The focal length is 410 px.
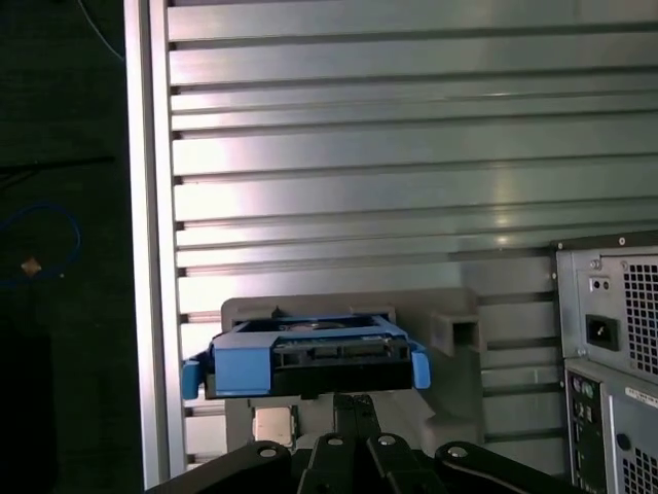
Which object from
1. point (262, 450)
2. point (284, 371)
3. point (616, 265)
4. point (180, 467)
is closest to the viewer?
point (262, 450)

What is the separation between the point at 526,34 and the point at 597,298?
239 millimetres

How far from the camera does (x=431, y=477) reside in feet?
0.29

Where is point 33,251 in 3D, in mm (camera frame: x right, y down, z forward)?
(-842, 0, 1145)

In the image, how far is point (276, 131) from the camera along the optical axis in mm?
356

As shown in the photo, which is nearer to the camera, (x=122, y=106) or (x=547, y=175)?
(x=547, y=175)

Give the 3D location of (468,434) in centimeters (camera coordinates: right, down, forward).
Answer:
(7.1, 9.3, 20.6)

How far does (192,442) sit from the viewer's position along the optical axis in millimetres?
343

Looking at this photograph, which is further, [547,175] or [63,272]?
[63,272]

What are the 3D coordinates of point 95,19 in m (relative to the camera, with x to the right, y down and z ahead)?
(-0.689, -0.683, 1.182)

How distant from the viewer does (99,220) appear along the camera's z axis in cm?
115.2

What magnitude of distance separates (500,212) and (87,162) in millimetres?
1181

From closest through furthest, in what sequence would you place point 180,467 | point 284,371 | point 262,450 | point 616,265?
1. point 262,450
2. point 284,371
3. point 616,265
4. point 180,467

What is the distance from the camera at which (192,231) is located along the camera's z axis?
35.2cm

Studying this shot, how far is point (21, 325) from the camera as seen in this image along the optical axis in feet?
3.72

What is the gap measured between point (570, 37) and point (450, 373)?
0.32 metres

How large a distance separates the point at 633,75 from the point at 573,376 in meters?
0.27

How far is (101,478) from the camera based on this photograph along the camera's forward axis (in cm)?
112.3

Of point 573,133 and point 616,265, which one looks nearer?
point 616,265

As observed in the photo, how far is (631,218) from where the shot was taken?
36.1 centimetres

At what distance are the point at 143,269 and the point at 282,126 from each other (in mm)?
172

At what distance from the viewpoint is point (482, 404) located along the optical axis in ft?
1.15

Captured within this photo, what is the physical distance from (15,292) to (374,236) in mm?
1220
